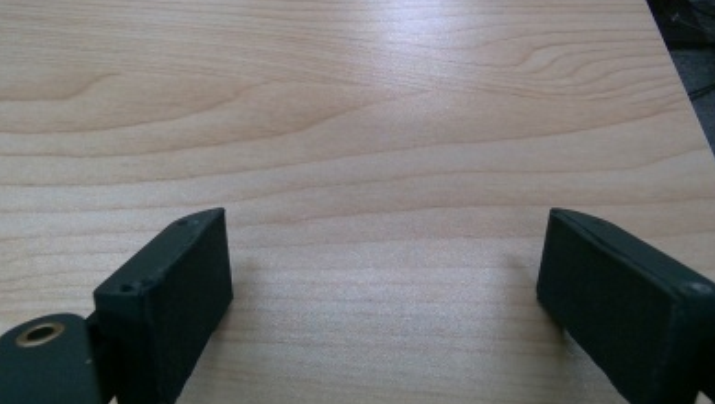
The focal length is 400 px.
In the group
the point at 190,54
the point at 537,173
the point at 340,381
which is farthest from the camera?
the point at 190,54

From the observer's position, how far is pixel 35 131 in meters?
0.128

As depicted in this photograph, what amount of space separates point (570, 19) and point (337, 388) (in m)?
0.160

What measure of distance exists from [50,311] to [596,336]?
0.126 meters

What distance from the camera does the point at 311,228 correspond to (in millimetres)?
113

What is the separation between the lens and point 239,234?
11.2cm

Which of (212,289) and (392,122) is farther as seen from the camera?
(392,122)

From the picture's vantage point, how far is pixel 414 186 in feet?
0.395

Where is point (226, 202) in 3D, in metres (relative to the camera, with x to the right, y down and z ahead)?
(-0.038, 0.000, 0.117)

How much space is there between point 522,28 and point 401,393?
0.456 ft

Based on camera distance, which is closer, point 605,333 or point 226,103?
point 605,333

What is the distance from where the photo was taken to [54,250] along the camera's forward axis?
10.8 centimetres

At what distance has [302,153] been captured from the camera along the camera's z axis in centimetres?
12.6

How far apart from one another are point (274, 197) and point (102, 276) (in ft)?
0.166

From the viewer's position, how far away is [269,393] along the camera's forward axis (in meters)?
0.092

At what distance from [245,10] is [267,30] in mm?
15

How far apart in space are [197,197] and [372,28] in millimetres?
92

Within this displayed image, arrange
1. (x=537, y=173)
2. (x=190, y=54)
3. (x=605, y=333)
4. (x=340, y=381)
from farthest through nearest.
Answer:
(x=190, y=54) → (x=537, y=173) → (x=340, y=381) → (x=605, y=333)

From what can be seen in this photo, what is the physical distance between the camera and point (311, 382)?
0.094 m

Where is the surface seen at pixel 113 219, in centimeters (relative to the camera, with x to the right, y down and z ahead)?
(-7.0, 0.5, 11.3)

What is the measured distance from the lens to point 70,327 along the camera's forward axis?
6.0 cm

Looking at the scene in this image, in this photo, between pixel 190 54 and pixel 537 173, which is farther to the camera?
pixel 190 54

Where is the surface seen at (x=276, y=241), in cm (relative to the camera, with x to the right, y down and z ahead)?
(-2.3, 1.1, 11.1)
